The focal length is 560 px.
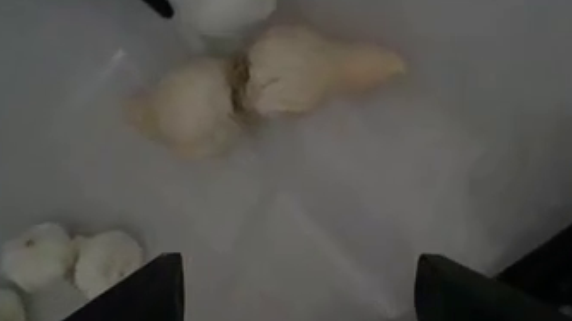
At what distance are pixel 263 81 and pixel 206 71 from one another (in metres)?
0.024

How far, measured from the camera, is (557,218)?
0.819 feet

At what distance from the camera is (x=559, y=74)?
236 millimetres

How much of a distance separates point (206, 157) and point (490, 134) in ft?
0.412

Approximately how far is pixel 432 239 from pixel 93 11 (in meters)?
0.188

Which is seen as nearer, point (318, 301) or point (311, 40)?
point (311, 40)

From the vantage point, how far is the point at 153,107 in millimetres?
239

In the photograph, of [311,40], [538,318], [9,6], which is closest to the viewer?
[538,318]

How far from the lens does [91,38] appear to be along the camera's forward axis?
259mm

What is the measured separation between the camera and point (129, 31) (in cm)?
25.6

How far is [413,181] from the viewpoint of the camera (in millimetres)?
255

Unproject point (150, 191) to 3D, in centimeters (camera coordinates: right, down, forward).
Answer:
(-6.7, 1.5, 27.4)

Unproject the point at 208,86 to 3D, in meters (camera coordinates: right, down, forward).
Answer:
(-0.031, -0.029, 0.224)

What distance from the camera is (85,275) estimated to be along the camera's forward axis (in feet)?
0.866

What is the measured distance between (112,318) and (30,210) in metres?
0.239

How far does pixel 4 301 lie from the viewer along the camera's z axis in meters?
0.285

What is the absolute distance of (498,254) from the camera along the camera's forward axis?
0.257m

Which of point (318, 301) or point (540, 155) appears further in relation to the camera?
point (318, 301)

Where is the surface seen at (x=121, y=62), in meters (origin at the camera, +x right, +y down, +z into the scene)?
(-0.077, -0.046, 0.260)

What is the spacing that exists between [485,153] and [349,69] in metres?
0.071

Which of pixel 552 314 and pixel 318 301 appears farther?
pixel 318 301

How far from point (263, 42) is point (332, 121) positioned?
51mm

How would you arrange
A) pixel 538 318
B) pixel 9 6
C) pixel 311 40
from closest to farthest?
pixel 538 318 < pixel 311 40 < pixel 9 6
